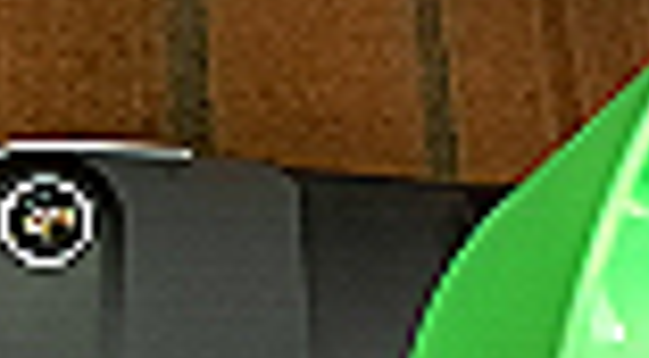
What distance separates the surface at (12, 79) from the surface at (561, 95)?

0.731 m

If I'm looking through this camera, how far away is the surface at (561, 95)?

1.086 m

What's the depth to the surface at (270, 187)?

0.512 m

